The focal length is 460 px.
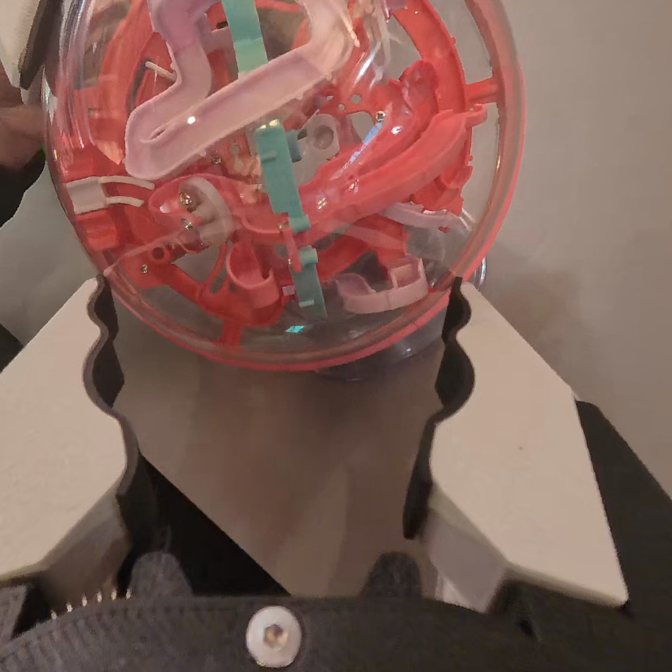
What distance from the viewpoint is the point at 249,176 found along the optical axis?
0.346 feet

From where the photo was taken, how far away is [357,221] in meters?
0.12

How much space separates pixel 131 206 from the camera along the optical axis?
0.11 metres

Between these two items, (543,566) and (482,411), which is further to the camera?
(482,411)

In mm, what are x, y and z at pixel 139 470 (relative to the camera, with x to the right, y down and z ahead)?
(-33, 22, 74)

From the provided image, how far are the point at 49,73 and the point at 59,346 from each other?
0.08 m

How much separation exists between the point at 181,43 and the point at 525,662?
123 millimetres

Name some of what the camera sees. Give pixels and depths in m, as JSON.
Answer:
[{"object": "small silvery bead", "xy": [187, 200], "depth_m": 0.108}]

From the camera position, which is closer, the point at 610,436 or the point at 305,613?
the point at 305,613

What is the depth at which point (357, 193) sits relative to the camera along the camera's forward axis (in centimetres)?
10.8

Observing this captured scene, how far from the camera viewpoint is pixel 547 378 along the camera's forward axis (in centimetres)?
9.8

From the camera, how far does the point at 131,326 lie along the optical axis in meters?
0.31

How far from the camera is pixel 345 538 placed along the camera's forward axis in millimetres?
193

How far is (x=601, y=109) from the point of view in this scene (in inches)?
8.97

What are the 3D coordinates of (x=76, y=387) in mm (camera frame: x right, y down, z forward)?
(-49, 10, 82)

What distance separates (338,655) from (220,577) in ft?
0.59

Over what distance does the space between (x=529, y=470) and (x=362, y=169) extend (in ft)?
0.24
